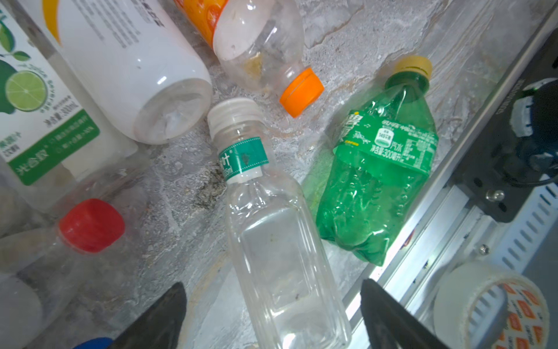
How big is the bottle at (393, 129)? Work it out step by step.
True span ≈ 15.6 cm
Opposite edges: (350, 250), (419, 57)
Span in the image = sqrt((419 - 350)^2 + (250 - 57)^2) = 205 px
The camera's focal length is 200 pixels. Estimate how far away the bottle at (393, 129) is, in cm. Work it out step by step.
Depth = focal length * true span / span in the image = 200 * 15.6 / 205 = 15.2 cm
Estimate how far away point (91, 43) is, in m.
0.095
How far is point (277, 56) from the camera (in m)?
0.130
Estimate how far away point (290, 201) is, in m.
0.122
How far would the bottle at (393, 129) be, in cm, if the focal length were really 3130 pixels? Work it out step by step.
Depth = focal length * true span / span in the image = 3130 * 15.6 / 205 = 238.2 cm
